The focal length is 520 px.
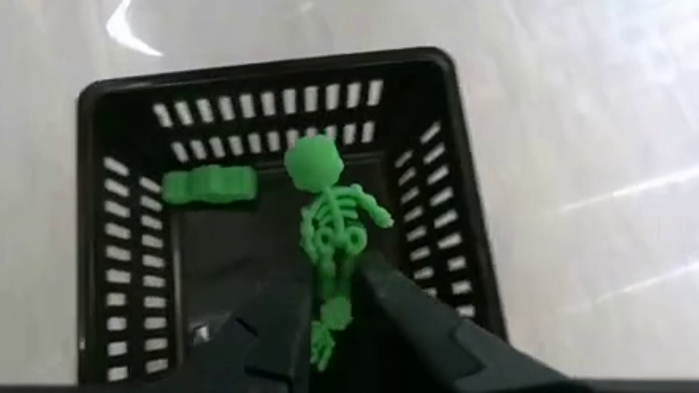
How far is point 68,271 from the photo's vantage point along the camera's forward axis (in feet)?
0.59

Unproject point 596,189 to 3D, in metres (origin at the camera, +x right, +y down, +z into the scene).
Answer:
(0.094, -0.003, 0.209)

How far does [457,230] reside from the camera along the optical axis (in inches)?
5.96

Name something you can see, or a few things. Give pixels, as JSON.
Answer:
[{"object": "small green skeleton", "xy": [330, 230]}]

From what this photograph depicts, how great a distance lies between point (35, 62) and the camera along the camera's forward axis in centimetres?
20.0

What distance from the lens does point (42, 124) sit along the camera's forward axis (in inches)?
7.63

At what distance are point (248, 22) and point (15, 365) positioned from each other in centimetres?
15.9

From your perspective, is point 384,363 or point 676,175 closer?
point 384,363

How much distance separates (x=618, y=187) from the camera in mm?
210

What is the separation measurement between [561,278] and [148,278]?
0.486ft

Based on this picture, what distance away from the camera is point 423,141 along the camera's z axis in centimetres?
16.9

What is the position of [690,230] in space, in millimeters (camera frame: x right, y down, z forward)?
(127, 13, 208)

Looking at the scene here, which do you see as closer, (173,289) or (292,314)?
(292,314)

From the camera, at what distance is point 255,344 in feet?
0.22

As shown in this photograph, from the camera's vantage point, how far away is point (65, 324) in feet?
0.58

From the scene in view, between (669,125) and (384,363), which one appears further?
(669,125)

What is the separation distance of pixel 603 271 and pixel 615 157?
0.05 metres

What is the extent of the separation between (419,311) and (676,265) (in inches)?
6.52
